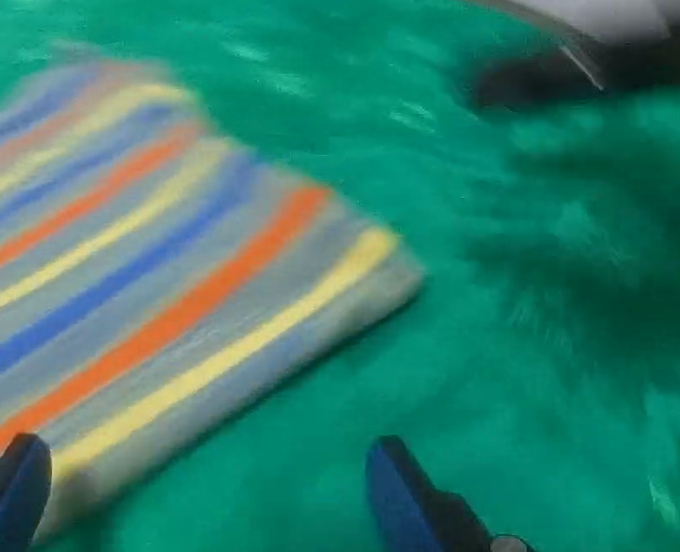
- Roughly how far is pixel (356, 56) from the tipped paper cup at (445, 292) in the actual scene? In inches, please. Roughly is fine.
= no tipped paper cup visible
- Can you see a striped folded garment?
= yes
